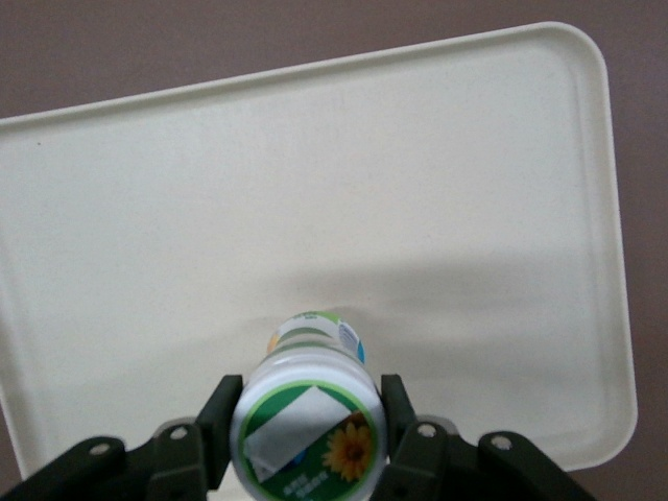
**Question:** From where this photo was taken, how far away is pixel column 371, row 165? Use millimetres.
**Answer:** Roughly 241 millimetres from the viewpoint.

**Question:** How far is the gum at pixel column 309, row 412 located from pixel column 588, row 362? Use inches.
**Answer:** My estimate is 8.2 inches.

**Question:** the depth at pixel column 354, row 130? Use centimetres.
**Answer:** It's 23.9 centimetres away.

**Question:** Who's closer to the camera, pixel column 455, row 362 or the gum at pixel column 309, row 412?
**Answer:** I'd say the gum at pixel column 309, row 412.

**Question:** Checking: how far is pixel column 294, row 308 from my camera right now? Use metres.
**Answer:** Pixel column 294, row 308 sits about 0.249 metres away.

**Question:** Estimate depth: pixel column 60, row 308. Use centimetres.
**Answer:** That's 24.7 centimetres.

